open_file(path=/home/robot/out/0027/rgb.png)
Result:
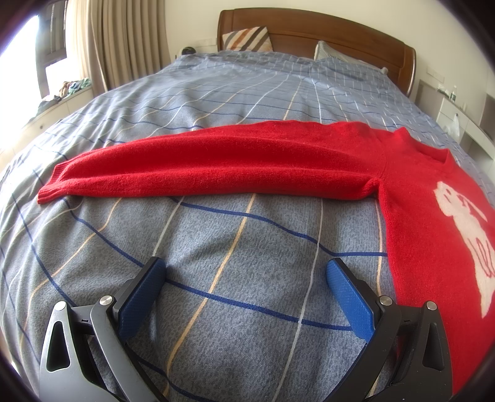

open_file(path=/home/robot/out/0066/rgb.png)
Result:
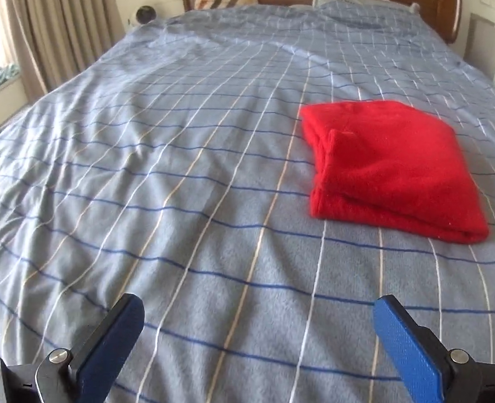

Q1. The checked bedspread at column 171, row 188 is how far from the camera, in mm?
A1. Roughly 267 mm.

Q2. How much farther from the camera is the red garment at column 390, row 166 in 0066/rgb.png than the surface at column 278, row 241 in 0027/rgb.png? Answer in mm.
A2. 117 mm.

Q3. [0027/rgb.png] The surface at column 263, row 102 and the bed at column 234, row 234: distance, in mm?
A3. Roughly 241 mm.

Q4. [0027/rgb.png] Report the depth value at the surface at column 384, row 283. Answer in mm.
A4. Roughly 78 mm.

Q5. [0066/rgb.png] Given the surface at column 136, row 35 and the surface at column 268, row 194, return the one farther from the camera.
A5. The surface at column 136, row 35.

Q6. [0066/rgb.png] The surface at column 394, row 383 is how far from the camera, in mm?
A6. Roughly 123 mm.

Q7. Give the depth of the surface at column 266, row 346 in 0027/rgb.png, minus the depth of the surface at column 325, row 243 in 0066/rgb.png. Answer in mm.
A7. -145 mm.

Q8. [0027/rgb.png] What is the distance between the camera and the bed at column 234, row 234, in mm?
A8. Roughly 102 mm.

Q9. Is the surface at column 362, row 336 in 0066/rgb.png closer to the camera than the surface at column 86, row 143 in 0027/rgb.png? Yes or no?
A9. Yes.

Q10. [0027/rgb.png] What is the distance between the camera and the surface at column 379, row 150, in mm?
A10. Roughly 178 mm.

